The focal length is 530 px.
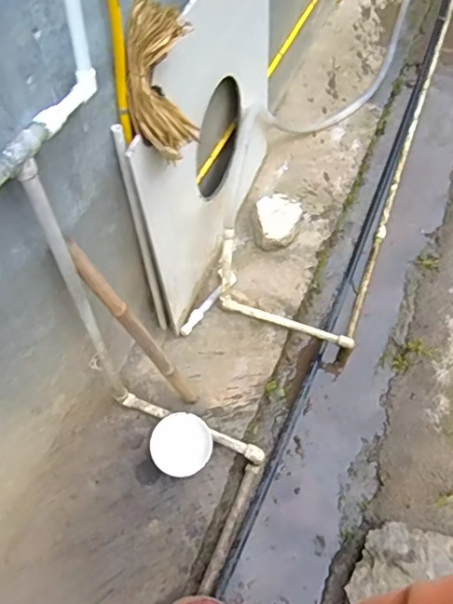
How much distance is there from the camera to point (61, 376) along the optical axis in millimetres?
1189

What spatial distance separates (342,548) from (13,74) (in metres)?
1.310

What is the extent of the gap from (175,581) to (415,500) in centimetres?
64.5

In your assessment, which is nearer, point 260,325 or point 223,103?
point 223,103

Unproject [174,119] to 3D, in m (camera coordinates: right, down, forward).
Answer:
(-0.100, -0.354, 1.018)

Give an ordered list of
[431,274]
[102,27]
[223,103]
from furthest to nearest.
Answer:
[431,274] → [223,103] → [102,27]

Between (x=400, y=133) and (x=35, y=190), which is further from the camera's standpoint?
(x=400, y=133)

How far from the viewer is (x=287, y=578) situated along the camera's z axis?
1.353 metres

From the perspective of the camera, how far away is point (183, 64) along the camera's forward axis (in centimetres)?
159.6

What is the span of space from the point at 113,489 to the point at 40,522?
7.38 inches

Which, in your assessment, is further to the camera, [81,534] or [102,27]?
[81,534]

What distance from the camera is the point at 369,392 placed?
1.642 m

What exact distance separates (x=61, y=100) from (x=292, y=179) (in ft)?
4.410

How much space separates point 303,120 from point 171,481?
1.546m

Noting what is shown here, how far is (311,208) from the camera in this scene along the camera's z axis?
1942 mm

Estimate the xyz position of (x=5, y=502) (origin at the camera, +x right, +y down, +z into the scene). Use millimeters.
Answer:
(-478, 432, 1154)

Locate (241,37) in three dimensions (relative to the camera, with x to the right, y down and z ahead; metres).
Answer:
(0.047, -0.813, 1.607)

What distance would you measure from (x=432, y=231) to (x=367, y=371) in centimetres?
67.7

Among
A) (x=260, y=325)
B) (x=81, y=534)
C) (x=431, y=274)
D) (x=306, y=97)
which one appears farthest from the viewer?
(x=306, y=97)

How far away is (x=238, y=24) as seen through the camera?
1.573 metres

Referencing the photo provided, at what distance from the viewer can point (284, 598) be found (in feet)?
4.372

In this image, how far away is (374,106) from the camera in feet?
7.687

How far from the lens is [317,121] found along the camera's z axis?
223.0 cm
